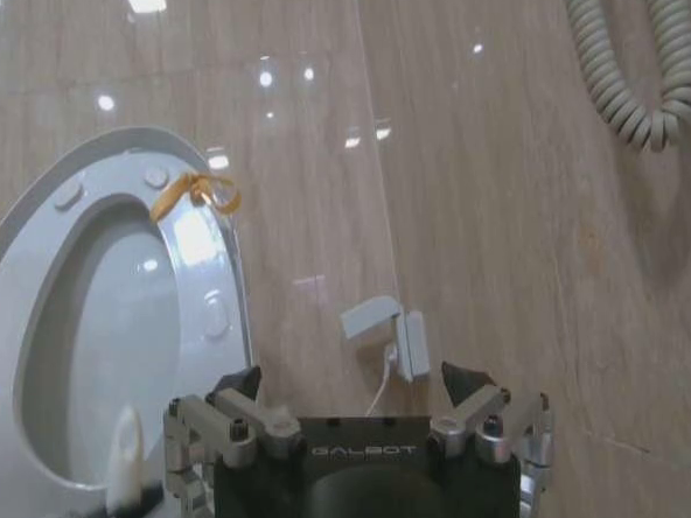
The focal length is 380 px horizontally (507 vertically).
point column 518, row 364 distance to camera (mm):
380
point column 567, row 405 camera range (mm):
310
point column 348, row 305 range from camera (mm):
836
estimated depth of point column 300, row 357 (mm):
821
